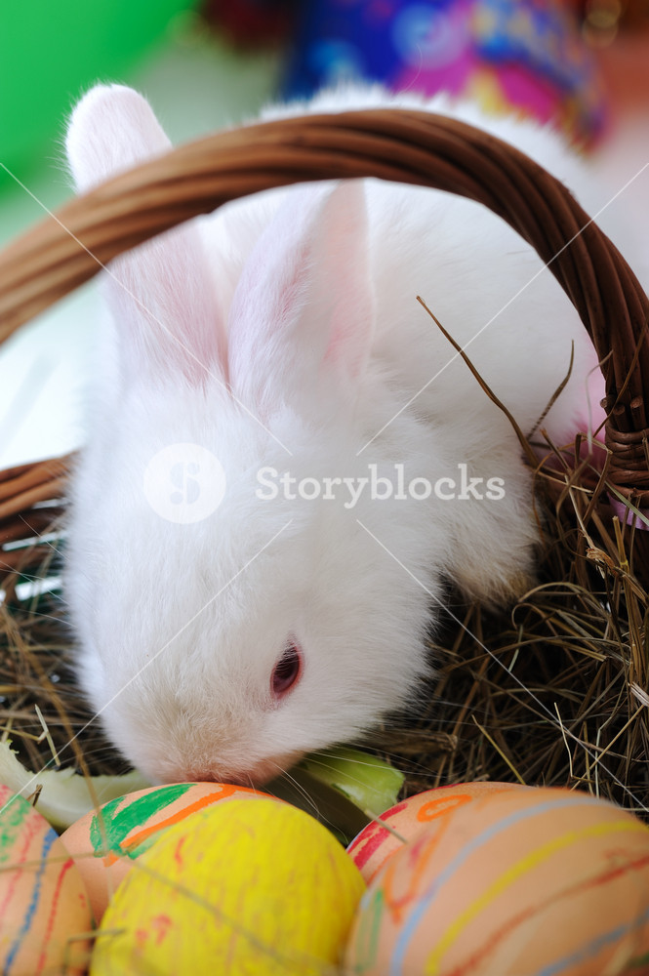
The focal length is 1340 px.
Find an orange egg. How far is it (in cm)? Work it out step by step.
Pixel: (135, 830)
Opposite edges: (78, 867), (244, 787)
Apparent span = √((244 - 78)² + (867 - 787)²) = 184 px
True span ≈ 4.1 cm
Depth = focal length × true span / apparent span = 1340 × 4.1 / 184 = 29.9 cm
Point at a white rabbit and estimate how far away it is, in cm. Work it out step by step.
Pixel: (320, 418)
Opposite edges: (183, 779), (427, 105)
Apparent span = √((427 - 183)² + (779 - 105)²) = 717 px
True span ≈ 18.1 cm
Depth = focal length × true span / apparent span = 1340 × 18.1 / 717 = 33.8 cm
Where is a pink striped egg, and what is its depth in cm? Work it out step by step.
Pixel: (414, 821)
Opposite edges: (351, 856), (517, 784)
Apparent span = √((517 - 351)² + (856 - 784)²) = 181 px
True span ≈ 4.0 cm
Depth = focal length × true span / apparent span = 1340 × 4.0 / 181 = 29.6 cm
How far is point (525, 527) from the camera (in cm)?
36.5
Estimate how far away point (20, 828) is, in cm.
28.0
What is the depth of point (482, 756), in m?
0.35
